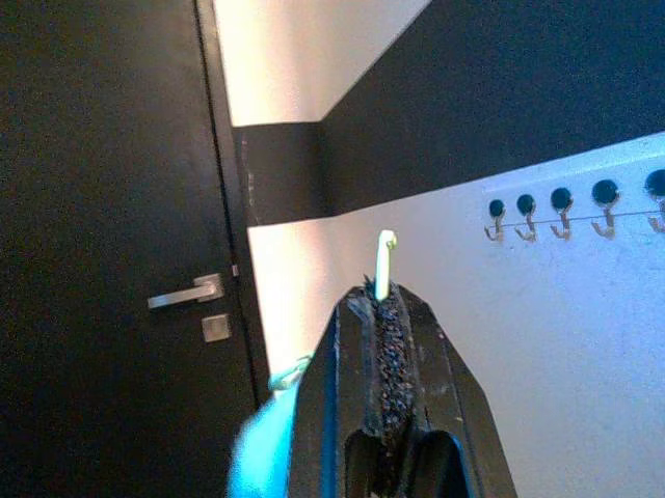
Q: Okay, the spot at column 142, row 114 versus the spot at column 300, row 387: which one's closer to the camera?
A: The spot at column 300, row 387 is nearer.
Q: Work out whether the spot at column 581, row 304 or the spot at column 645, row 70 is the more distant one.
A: That's the spot at column 581, row 304.
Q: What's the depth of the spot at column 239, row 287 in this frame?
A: 39.0 inches or so.
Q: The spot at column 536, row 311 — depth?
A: 16.6 inches or so.
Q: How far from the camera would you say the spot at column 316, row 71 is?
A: That's 41.2 inches.
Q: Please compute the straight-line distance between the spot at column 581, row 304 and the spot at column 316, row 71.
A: Roughly 34.3 inches.
